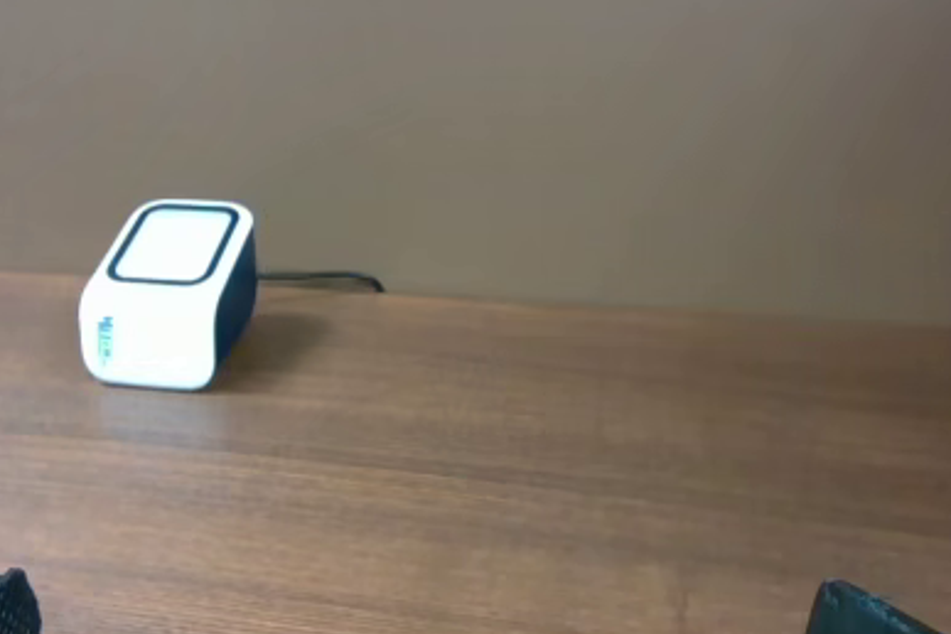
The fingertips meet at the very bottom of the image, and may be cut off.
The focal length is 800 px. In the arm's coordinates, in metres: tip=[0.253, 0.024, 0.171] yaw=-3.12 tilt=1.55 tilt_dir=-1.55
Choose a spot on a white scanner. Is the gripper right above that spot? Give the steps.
White scanner: pixel (168, 293)
Where the gripper would land: below the image
Gap right in the image ≈ -0.154 m
Gap up in the image ≈ 0.374 m
Image right, in the arm's axes = (cos(yaw), sin(yaw)) = (cos(-3.12), sin(-3.12)) = (-1.000, -0.022)
Image up, in the arm's axes = (-sin(yaw), cos(yaw)) = (0.022, -1.000)
Move = gap right · image right + gap up · image up = -0.154 · (-1.000, -0.022) + 0.374 · (0.022, -1.000) = (0.162, -0.371) m
New position = tip + move = (0.253, 0.024) + (0.162, -0.371) = (0.415, -0.347) m
Distance to move = √(0.162² + (-0.371)²) = 0.405 m
Lined up (within 0.02 m)? 0.405 ≥ 0.02, so no
